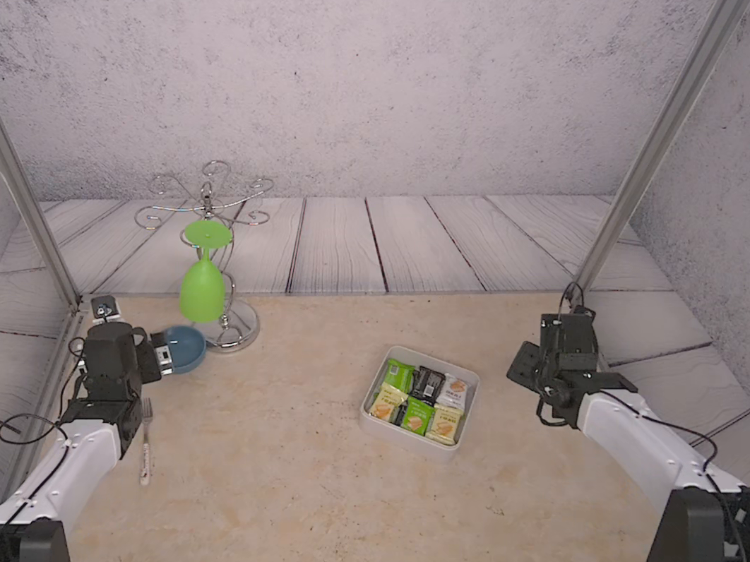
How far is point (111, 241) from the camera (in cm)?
116.2
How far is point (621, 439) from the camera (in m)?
0.56
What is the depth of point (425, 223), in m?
1.13
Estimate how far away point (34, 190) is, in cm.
106.2
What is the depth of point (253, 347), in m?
1.15
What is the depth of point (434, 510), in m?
0.91
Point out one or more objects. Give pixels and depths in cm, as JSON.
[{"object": "silver wire glass rack", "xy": [234, 331], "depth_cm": 119.5}, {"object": "green plastic wine glass", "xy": [201, 295], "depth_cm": 91.6}, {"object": "left aluminium frame post", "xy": [15, 169], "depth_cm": 99.9}]
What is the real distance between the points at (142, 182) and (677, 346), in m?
1.04
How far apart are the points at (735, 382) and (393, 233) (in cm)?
64.2
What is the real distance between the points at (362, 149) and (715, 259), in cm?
61.6
